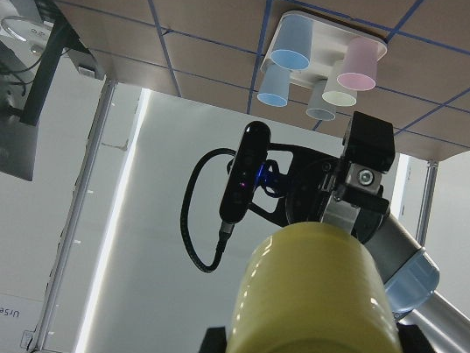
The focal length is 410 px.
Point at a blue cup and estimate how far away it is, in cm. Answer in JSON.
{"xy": [291, 53], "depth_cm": 78.5}
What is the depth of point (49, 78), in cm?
112.1
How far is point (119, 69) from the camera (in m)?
1.277
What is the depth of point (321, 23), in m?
0.780
